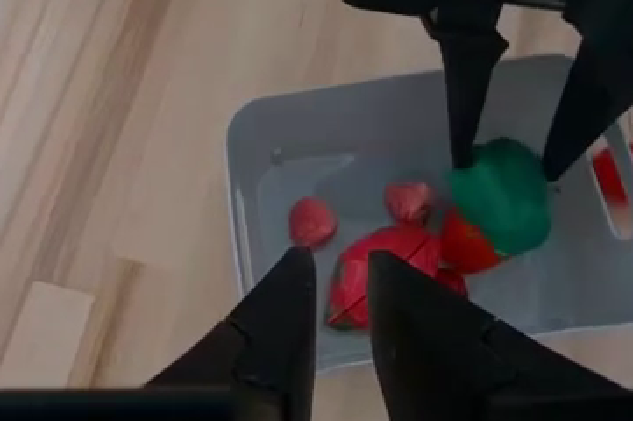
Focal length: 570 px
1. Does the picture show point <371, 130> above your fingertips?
yes
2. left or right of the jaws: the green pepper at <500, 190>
right
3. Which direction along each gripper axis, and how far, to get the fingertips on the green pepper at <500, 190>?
right 89 mm, then down 40 mm, then forward 153 mm
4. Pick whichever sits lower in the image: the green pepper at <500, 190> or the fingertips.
the fingertips
